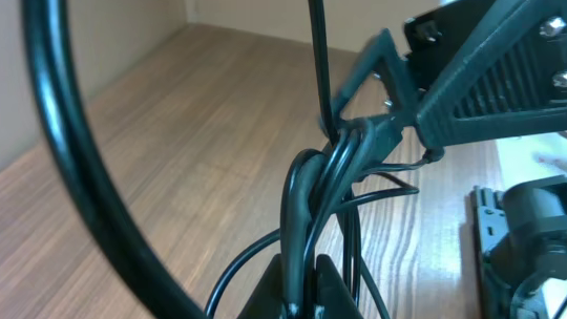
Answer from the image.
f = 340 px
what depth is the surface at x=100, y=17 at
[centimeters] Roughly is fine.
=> 68 centimeters
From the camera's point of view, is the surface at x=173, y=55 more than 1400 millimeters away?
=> no
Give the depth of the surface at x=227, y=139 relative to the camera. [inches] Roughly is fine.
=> 24 inches
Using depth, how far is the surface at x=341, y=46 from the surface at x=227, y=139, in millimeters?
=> 425 millimeters
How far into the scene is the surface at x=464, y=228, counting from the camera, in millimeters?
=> 494 millimeters
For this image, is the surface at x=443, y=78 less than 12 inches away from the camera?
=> yes
